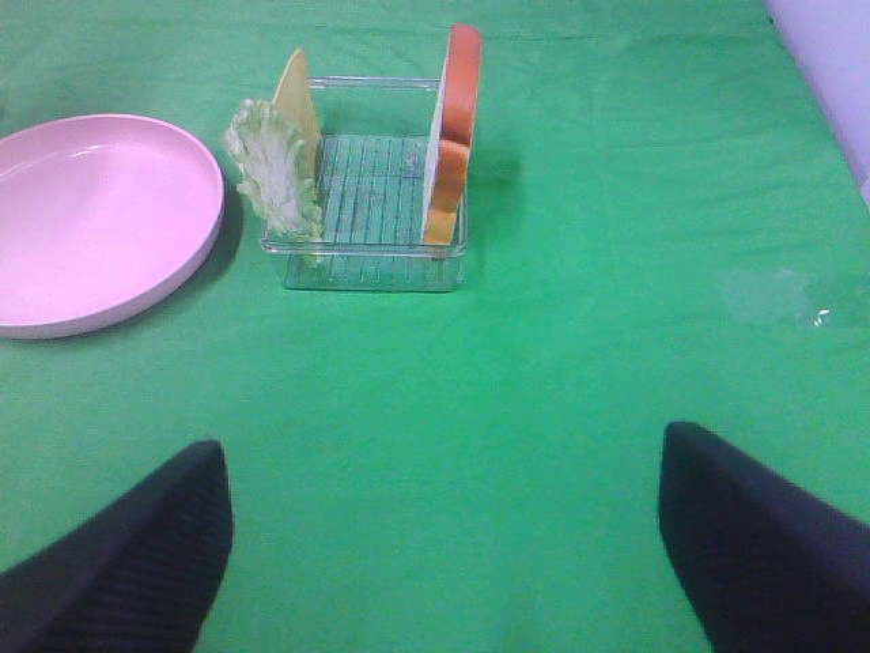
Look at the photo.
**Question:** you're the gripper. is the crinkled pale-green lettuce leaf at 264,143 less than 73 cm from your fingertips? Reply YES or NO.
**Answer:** YES.

